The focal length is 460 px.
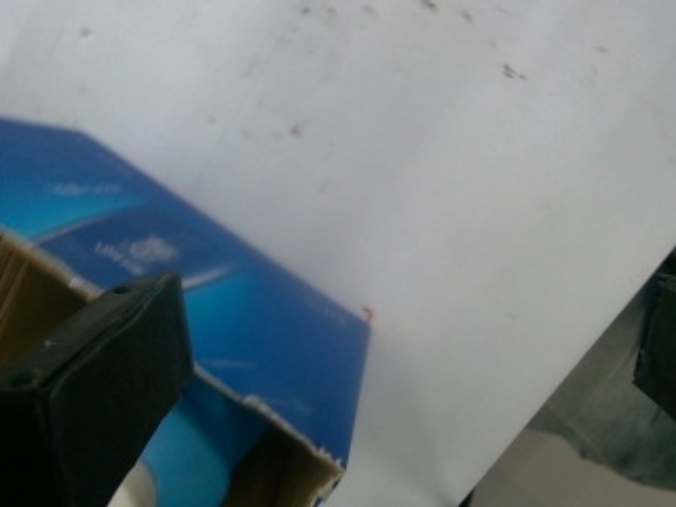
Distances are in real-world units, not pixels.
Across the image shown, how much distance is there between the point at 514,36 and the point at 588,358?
310 mm

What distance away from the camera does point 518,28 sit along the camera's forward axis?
0.28m

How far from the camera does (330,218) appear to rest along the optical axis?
0.32m

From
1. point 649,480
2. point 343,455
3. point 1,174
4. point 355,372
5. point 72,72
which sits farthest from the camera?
point 649,480

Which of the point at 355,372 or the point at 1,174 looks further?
the point at 355,372

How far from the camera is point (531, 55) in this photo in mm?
286

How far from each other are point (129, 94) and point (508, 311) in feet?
0.99

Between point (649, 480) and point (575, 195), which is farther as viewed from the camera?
point (649, 480)

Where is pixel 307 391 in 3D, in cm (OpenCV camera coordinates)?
(-1.3, 6.0, 20.1)

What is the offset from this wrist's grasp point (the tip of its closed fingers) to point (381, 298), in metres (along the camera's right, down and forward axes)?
(0.014, 0.025, 0.213)

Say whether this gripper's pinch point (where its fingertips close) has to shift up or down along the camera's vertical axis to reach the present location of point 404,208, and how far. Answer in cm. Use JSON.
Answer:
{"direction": "up", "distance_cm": 3.9}

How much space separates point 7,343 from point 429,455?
27.7 centimetres

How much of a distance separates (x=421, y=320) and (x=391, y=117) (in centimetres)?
14.2

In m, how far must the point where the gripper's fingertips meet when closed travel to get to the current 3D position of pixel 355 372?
0.15

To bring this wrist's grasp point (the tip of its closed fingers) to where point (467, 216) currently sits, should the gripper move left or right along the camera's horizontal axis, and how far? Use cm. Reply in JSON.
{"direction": "right", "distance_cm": 7.2}

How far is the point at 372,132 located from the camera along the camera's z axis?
30.6 cm

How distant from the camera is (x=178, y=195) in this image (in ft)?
1.08

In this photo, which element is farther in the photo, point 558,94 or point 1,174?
point 558,94

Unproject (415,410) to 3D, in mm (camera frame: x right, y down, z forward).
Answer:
(58, 117, 338)

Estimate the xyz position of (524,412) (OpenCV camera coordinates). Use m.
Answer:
(0.138, 0.118, 0.329)

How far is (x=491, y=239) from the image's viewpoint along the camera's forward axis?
1.016ft

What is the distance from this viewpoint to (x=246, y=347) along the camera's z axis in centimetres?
20.1

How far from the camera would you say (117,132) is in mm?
326

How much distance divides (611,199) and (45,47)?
1.298 feet

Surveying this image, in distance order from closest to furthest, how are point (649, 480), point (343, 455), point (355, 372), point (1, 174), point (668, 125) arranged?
point (343, 455) → point (1, 174) → point (355, 372) → point (668, 125) → point (649, 480)

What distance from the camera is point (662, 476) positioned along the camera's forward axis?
1.450ft

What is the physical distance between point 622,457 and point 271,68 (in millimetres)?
490
